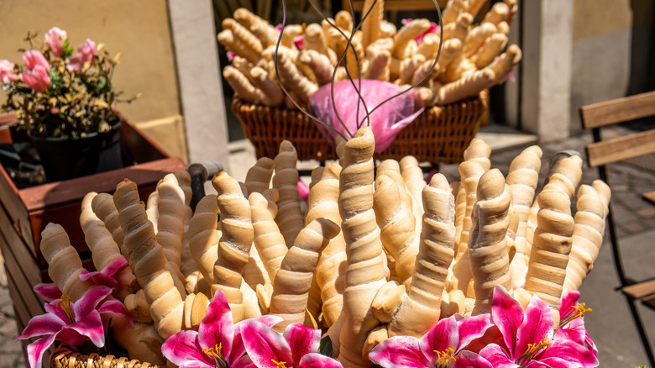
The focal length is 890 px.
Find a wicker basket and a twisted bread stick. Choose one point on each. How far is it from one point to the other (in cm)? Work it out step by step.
Wicker basket: at (411, 140), depth ≈ 175.6 cm
Twisted bread stick: at (429, 263), depth ≈ 92.9 cm
Difference in the image plane ≈ 17.9 cm
Depth difference = 175.6 - 92.9 = 82.7 cm
Distance = √(difference in the image plane² + depth difference²) = √(17.9² + 82.7²) = 84.6 cm
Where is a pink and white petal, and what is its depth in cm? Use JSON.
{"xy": [506, 316], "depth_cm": 93.3}
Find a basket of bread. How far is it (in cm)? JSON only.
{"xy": [331, 265], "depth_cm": 100.9}
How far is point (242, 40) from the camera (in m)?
1.822
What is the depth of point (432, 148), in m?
1.785
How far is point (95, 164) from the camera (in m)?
1.683
